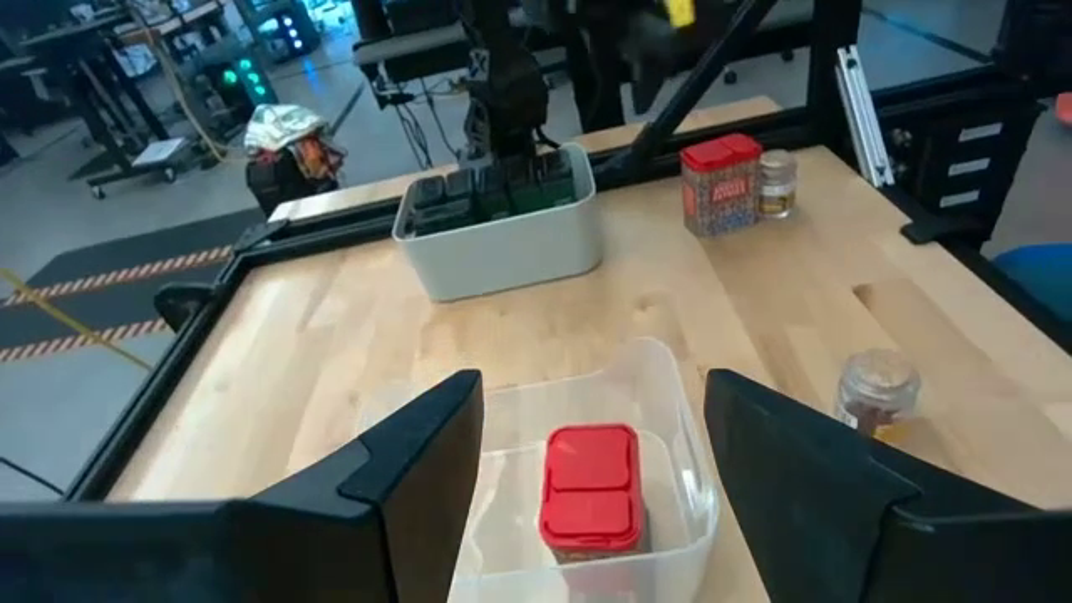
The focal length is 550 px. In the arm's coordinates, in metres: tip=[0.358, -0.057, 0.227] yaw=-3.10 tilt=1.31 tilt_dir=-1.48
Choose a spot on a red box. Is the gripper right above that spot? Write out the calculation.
Red box: pixel (590, 488)
Going straight down, the gripper lands: below the image
Error right in the image ≈ -0.015 m
Error up in the image ≈ 0.083 m
Image right, in the arm's axes = (cos(yaw), sin(yaw)) = (cos(-3.10), sin(-3.10)) = (-0.999, -0.042)
Image up, in the arm's axes = (-sin(yaw), cos(yaw)) = (0.042, -0.999)
Move = error right × image right + error up × image up = -0.015 × (-0.999, -0.042) + 0.083 × (0.042, -0.999) = (0.018, -0.082) m
Goal = tip + move = (0.358, -0.057) + (0.018, -0.082) = (0.376, -0.139) m
Length of the move = √(0.018² + (-0.082)²) = 0.084 m
Lined up (within 0.02 m)? 0.084 ≥ 0.02, so no
